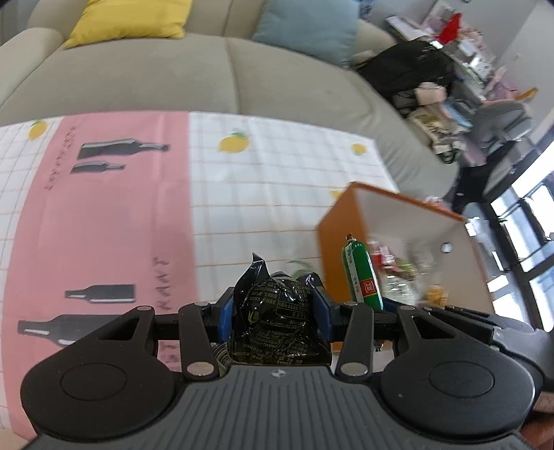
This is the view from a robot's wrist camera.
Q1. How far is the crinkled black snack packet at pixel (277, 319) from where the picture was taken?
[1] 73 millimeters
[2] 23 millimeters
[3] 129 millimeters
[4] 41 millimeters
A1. [3]

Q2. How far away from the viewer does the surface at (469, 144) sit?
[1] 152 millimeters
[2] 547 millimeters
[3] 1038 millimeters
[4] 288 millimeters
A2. [3]

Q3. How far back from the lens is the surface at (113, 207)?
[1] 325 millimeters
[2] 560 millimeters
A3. [1]

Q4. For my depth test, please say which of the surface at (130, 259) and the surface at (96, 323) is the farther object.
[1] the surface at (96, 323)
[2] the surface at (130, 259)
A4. [2]

